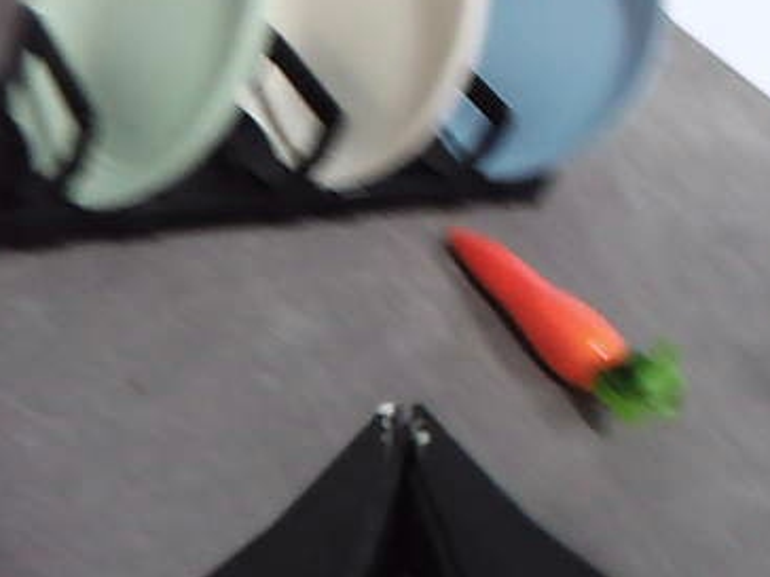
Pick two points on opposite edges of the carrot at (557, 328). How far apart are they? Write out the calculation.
Real size ~ 14.7 cm
Opposite edges: (470, 275), (679, 402)
Size in pixels = sqrt((679 - 470)**2 + (402 - 275)**2) = 245 px
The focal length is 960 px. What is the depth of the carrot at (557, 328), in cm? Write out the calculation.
Depth = focal length * real size / size in pixels = 960 * 14.7 / 245 = 57.6 cm
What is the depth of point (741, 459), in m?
0.569
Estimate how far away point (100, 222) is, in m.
0.497
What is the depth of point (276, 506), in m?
0.418
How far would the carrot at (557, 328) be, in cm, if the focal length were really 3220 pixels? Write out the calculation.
Depth = focal length * real size / size in pixels = 3220 * 14.7 / 245 = 193.2 cm
